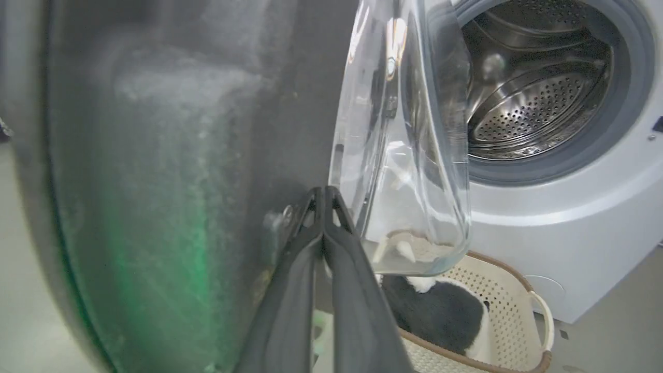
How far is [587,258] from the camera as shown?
452 millimetres

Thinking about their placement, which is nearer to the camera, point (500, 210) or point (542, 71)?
point (500, 210)

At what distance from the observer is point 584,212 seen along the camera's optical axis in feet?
1.38

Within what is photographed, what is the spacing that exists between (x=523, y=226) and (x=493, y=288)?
0.528ft

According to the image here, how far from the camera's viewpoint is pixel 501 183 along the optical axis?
18.59 inches

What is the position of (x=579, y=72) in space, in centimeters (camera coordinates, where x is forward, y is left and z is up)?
(53.7, -56.3, 24.5)

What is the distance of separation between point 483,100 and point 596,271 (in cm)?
47.9

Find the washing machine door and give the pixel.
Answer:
(182, 155)

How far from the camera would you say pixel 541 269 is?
0.50m

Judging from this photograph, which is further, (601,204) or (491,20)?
(491,20)

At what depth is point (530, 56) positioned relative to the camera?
58.6 cm

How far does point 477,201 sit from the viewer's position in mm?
503

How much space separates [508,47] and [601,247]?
1.590 ft

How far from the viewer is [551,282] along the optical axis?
507 mm

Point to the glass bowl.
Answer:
(403,155)

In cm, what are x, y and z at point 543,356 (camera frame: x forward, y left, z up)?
(36.9, -32.9, -26.9)

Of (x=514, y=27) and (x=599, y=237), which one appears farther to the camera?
(x=514, y=27)

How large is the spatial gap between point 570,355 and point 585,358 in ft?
0.10

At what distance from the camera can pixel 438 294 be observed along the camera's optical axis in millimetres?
494
